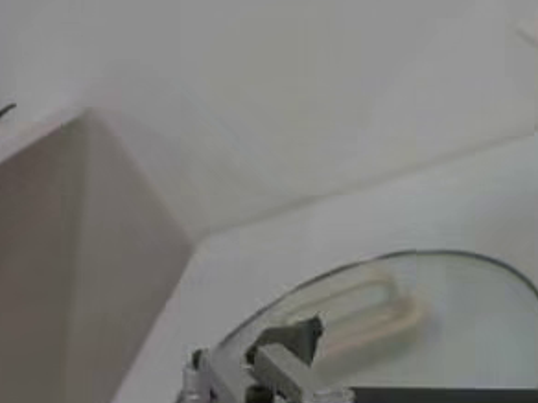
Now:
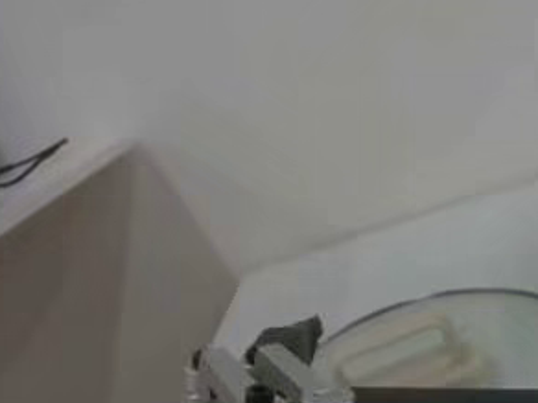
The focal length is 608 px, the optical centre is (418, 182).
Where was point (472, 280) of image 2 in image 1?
[419, 243]
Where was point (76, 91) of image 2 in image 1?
[23, 55]
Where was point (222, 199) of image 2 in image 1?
[175, 167]
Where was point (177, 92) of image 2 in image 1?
[128, 59]
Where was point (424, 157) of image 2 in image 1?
[377, 126]
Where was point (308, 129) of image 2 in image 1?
[261, 97]
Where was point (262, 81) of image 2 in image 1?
[214, 49]
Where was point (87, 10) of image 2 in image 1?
out of view
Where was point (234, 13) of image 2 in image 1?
out of view
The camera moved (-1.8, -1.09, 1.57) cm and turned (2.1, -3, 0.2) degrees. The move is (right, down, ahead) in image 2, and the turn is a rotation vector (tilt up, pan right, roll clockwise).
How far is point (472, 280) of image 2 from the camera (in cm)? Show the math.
In image 1: (419, 243)
Lens distortion: small
Corrected for the turn = (419, 243) rotated by (-2.1, 3, -0.2) degrees = (451, 266)
Parallax in x = 451 − 472 = -21 px
Pixels from centre = 451 − 418 = 33 px
Depth = (focal length × move right − pixels from centre × move ahead) ÷ parallax = (608 × (-1.8) − 33 × 1.57) ÷ (-21) = (-1094.4 − 51.81) ÷ (-21) = -1146.21 ÷ (-21) = 54.6 cm
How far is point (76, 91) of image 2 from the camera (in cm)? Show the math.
In image 1: (23, 55)
Lens distortion: small
Corrected for the turn = (23, 55) rotated by (-2.1, 3, -0.2) degrees = (69, 83)
Parallax in y = 83 − 91 = -8 px, too small to triangulate
Depth by eye ≈ 66.7 cm
